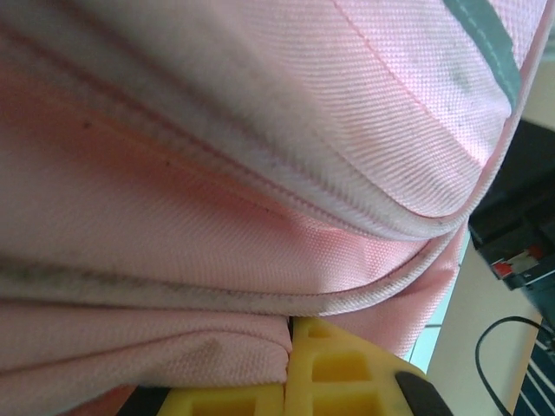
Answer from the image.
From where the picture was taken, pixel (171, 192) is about 6.4 centimeters away.
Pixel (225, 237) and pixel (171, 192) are 1.4 centimeters apart.
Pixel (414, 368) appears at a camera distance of 6.5 centimeters.
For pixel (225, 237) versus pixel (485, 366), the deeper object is pixel (485, 366).
